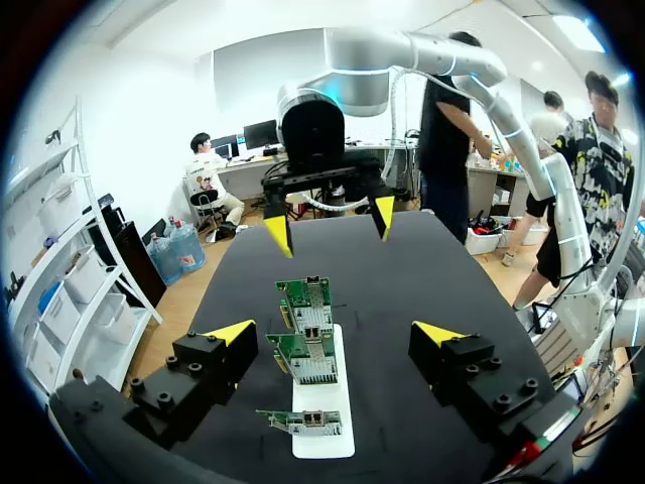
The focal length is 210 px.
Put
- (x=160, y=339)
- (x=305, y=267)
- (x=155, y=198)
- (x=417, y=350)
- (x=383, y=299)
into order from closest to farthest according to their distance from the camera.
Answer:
(x=417, y=350) → (x=383, y=299) → (x=305, y=267) → (x=160, y=339) → (x=155, y=198)

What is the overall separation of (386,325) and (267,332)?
0.712ft

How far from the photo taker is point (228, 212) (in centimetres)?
226.3

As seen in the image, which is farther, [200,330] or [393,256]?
[393,256]

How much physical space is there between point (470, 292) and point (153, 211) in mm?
2606

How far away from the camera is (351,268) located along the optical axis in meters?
0.491

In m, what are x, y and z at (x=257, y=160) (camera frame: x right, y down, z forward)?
(-0.859, -0.989, 2.195)

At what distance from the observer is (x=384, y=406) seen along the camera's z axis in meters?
0.231

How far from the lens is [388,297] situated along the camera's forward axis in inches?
16.03

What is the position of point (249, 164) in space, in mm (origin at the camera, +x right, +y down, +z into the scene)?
(-957, -948, 2196)

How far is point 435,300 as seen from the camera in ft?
1.260

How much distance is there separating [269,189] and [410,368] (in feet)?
1.064

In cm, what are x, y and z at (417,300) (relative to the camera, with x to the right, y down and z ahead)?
(17.1, 10.9, 39.1)

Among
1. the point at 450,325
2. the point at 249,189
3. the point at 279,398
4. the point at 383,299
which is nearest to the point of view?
the point at 279,398

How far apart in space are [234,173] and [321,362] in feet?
10.296

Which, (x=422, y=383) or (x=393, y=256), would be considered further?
(x=393, y=256)

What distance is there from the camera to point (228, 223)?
221.2 cm

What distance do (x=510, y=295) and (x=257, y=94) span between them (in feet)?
11.583

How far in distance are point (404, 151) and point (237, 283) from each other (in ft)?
8.557

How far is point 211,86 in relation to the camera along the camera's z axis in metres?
1.996

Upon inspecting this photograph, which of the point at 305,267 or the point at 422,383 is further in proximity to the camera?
the point at 305,267

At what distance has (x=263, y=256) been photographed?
21.76 inches

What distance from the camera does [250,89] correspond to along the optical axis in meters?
2.116
